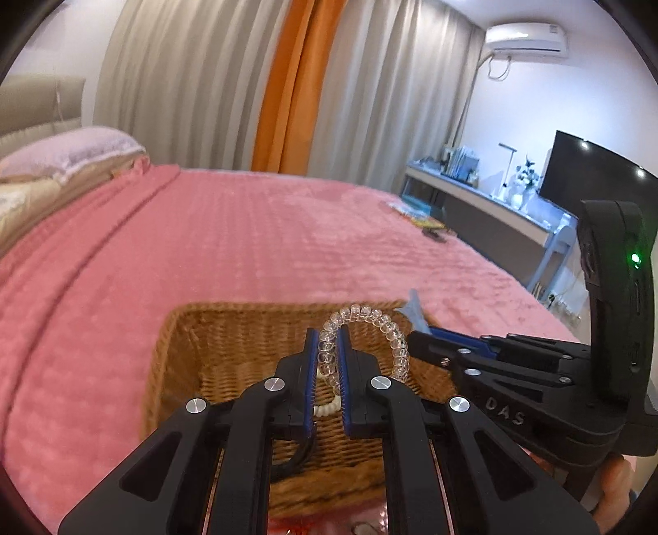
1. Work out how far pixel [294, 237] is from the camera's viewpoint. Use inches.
21.6 inches.
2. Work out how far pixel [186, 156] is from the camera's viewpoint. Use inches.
56.6 inches.
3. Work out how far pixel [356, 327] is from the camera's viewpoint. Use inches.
11.2 inches.
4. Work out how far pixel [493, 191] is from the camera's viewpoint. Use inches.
66.2 inches.
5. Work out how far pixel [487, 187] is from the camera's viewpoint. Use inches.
68.2 inches.
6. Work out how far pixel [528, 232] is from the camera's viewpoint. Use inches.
39.2 inches.
